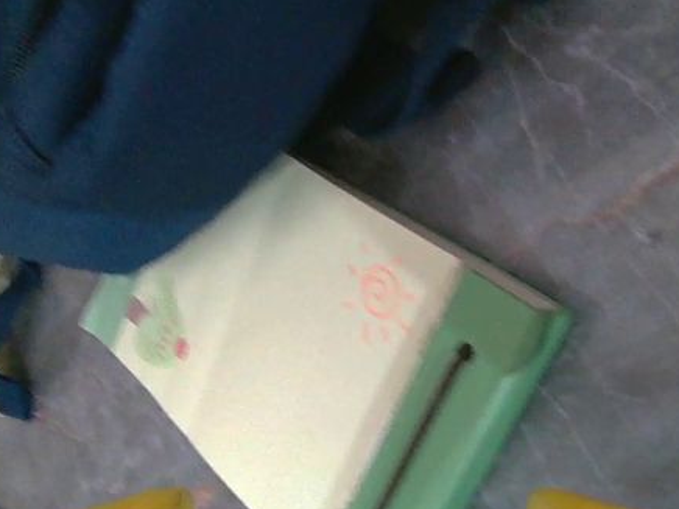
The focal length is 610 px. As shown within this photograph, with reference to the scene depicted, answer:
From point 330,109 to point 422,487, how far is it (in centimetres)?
9.8

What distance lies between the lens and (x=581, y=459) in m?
0.12

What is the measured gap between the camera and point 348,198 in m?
0.14

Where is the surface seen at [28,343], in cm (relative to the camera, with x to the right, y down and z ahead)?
(-15.0, 4.3, 29.6)

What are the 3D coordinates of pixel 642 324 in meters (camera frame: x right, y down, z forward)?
(0.058, 0.014, 0.114)

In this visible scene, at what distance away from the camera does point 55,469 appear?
0.28 metres

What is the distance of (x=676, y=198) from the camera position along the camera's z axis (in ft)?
0.37

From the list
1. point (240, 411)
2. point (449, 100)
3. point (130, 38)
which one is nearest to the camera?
point (130, 38)

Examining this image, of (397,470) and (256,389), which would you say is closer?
(397,470)

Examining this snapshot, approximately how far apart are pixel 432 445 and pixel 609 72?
84 millimetres

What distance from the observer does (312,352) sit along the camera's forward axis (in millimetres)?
150

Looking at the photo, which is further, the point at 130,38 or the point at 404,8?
the point at 404,8

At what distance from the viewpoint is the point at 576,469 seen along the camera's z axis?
0.12 meters

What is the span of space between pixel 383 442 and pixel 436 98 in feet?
0.27

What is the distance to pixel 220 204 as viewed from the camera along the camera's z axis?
0.16m

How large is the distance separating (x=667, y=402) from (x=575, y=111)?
61 millimetres

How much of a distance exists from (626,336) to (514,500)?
44 millimetres

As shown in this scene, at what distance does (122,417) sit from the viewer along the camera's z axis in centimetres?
23.8

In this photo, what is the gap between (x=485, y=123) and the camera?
5.47 inches

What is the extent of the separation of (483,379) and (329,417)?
0.04 m

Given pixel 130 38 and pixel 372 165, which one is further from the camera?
pixel 372 165

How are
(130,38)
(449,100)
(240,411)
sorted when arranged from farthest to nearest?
(240,411)
(449,100)
(130,38)

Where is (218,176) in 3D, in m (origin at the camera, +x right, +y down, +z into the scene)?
(-0.030, -0.019, 0.152)
